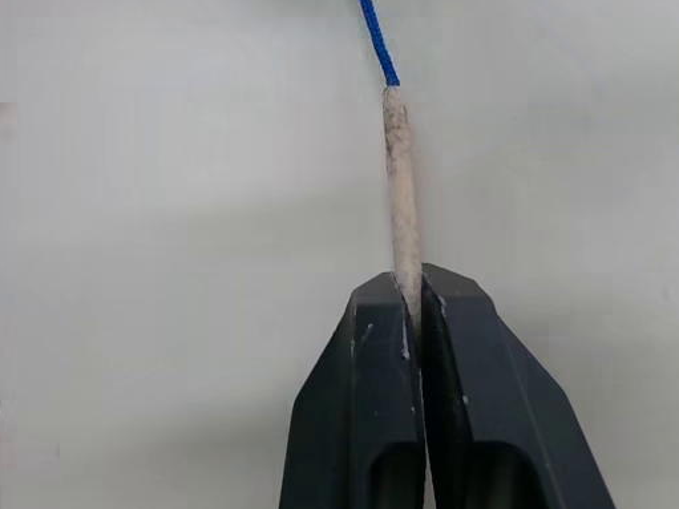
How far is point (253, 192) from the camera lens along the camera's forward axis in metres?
0.11

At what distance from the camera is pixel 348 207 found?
106 millimetres

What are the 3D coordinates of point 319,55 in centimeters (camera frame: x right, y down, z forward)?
(-0.5, -4.5, 11.8)

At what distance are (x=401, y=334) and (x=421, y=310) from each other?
0.65 inches

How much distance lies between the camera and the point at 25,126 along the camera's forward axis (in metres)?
0.12

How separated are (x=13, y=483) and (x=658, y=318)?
0.13 metres

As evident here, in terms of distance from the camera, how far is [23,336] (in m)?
0.11

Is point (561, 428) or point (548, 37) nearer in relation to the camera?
point (561, 428)

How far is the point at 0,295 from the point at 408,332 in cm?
9.0

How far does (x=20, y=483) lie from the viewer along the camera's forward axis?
0.331 feet

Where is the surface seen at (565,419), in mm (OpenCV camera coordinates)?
(28, 20, 63)

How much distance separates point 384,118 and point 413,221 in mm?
24

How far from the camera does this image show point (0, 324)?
109mm

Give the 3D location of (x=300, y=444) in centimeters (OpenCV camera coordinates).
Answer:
(-0.5, 2.3, 6.3)

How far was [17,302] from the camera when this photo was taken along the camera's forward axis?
11.1 centimetres

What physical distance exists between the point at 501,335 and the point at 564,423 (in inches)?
0.53

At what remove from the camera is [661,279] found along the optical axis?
0.332 ft

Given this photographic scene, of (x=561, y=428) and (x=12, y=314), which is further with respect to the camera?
(x=12, y=314)

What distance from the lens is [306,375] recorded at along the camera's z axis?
0.317 feet
